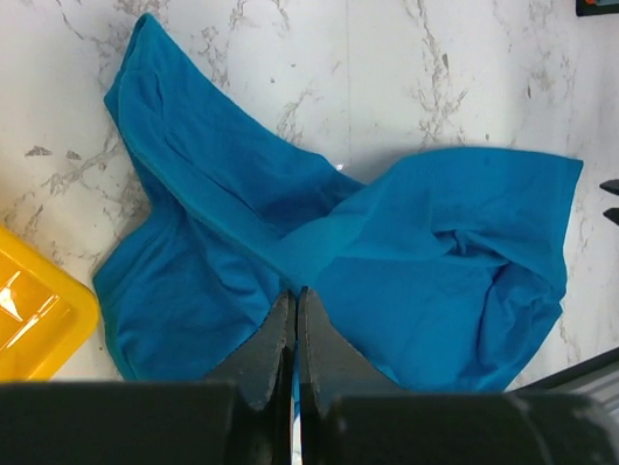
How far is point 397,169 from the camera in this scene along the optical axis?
1.373 feet

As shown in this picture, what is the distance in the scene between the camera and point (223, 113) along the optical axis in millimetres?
326

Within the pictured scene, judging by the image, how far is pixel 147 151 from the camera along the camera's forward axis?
291mm

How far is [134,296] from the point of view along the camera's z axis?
31.4cm

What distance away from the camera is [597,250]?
2.022 ft

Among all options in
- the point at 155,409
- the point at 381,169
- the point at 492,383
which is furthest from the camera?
the point at 492,383

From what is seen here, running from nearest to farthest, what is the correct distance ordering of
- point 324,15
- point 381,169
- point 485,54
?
point 324,15 → point 381,169 → point 485,54

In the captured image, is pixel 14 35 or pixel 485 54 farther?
pixel 485 54

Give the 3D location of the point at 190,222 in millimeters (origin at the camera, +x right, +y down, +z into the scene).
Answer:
(-83, -7, 319)

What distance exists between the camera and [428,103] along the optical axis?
43.8 cm

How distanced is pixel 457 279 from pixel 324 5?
0.969ft

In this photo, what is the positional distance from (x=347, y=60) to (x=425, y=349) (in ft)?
0.970

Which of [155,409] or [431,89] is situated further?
[431,89]

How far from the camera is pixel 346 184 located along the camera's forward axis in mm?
387

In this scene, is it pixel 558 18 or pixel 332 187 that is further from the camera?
pixel 558 18

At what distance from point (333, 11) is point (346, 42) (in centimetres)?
2.6

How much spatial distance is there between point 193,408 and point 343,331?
1.298ft

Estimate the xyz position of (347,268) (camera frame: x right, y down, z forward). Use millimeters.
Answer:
(34, 32, 411)

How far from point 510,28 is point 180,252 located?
1.335 ft

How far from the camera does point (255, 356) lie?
89mm

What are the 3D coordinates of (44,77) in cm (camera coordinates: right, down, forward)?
(-16.6, -9.7, 28.4)

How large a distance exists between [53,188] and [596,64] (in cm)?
60.4

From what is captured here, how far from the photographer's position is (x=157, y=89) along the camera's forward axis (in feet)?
0.973
